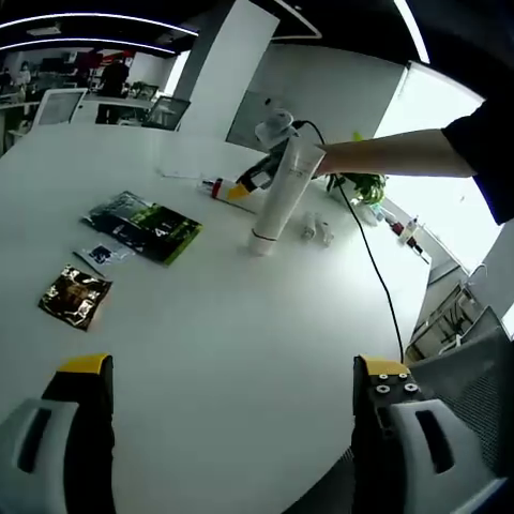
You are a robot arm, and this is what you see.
### Which fits the blank to make this true, closer to or farther from: 'the tall white tube at (301, 160) is ___ the camera than the white column at (208, 90)'?
A: closer to
B: farther from
A

### To keep the tall white tube at (301, 160) from colliding with the white column at (208, 90), which sideways direction in the image should it not be moved, left or right?
A: left
B: right
A

### To approach the tall white tube at (301, 160) from the side facing the white column at (208, 90), do I come in from the right or left, in the camera view?
A: right
B: left
B

